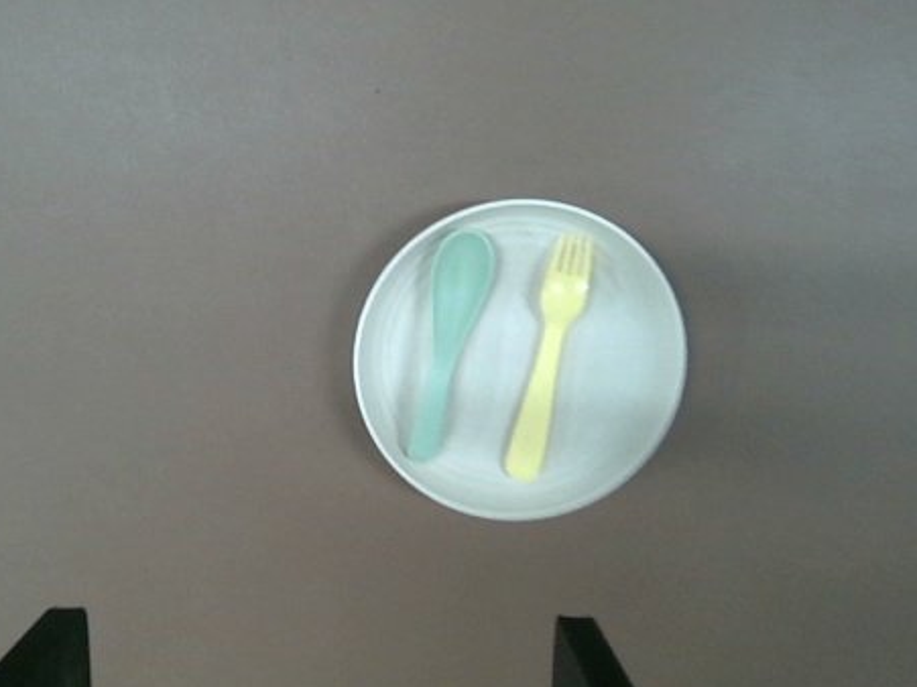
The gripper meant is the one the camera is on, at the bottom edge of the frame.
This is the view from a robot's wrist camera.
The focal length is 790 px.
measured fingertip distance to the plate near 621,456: 37.6 cm
